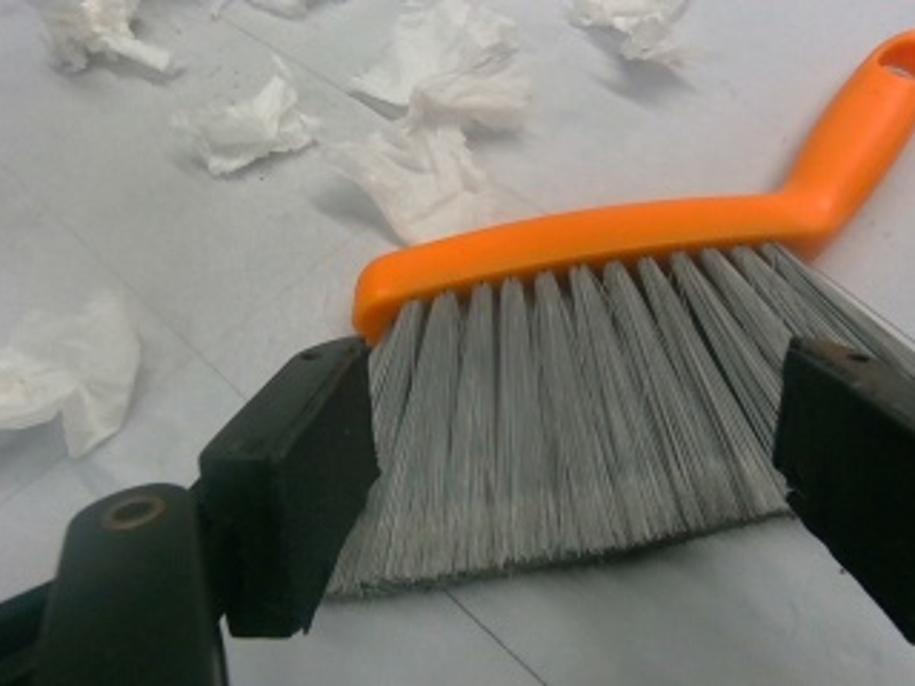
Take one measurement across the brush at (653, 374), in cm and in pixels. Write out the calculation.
Physical span ≈ 7.7 cm
Edges: (594, 209), (710, 529)
Apparent span = √((710 − 594)² + (529 − 209)²) = 340 px
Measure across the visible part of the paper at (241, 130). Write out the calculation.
Physical span ≈ 3.4 cm
Edges: (198, 153), (296, 101)
Apparent span = √((296 − 198)² + (153 − 101)²) = 111 px
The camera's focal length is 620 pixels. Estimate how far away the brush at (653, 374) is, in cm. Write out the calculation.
Depth = focal length × physical span / apparent span = 620 × 7.7 / 340 = 14.0 cm
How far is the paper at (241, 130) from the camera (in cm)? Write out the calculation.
Depth = focal length × physical span / apparent span = 620 × 3.4 / 111 = 19.0 cm
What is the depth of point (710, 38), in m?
0.22
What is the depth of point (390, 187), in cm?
17.7
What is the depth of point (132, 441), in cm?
13.9
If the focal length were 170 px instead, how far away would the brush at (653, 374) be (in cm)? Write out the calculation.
Depth = focal length × physical span / apparent span = 170 × 7.7 / 340 = 3.9 cm
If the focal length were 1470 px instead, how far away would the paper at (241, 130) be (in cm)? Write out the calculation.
Depth = focal length × physical span / apparent span = 1470 × 3.4 / 111 = 45.0 cm
